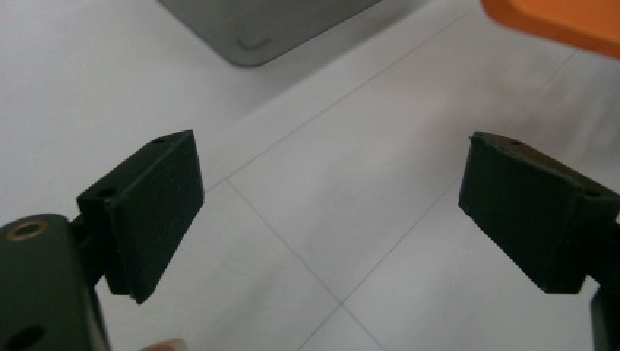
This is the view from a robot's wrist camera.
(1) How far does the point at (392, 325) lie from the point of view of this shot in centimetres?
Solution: 15.0
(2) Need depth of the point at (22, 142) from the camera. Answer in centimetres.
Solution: 18.5
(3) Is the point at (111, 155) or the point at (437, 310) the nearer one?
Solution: point at (437, 310)
